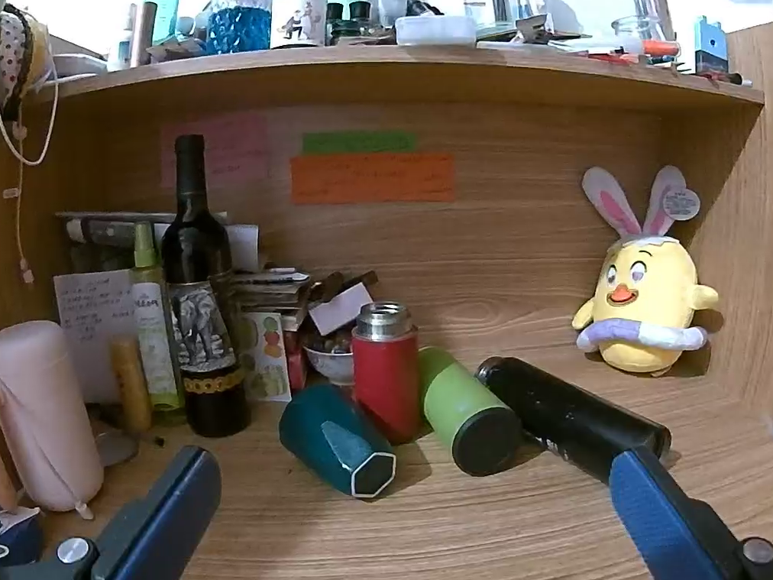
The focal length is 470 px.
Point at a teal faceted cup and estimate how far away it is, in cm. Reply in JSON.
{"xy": [336, 449], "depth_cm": 34.3}
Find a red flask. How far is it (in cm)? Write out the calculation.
Location: (384, 381)
Edge pixels: (354, 374), (418, 370)
Size in pixels = √((418 − 354)² + (374 − 370)²) = 64 px
True size ≈ 5.8 cm
Distance from the camera = focal length × true size ÷ size in pixels = 470 × 5.8 ÷ 64 = 42.6 cm
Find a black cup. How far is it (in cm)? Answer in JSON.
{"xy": [569, 418], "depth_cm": 37.5}
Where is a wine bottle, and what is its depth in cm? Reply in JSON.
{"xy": [202, 303], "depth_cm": 39.7}
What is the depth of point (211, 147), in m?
0.534
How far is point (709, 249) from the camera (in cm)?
52.7
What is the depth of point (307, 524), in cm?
32.4
